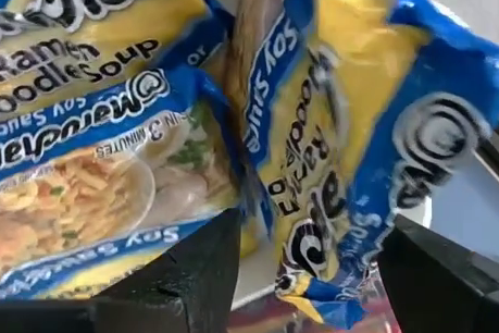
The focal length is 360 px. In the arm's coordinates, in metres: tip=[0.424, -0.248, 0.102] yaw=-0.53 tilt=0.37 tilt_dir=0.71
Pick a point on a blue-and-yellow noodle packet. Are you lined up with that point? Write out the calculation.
Blue-and-yellow noodle packet: pixel (344, 158)
Going straight down, the gripper lands at: (316, 226)
Offset right in the image: about -0.004 m
Offset up in the image: about 0.020 m
Image right, in the arm's axes = (cos(yaw), sin(yaw)) = (cos(-0.53), sin(-0.53)) = (0.863, -0.506)
Image up, in the arm's axes = (-sin(yaw), cos(yaw)) = (0.506, 0.863)
Move = offset right * image right + offset up * image up = -0.004 * (0.863, -0.506) + 0.020 * (0.506, 0.863) = (0.007, 0.019) m
Goal = tip + move = (0.424, -0.248) + (0.007, 0.019) = (0.431, -0.229) m
Distance to move = sqrt(0.007^2 + 0.019^2) = 0.02025 m
Lined up (within 0.02 m)? 0.02025 >= 0.02, so no
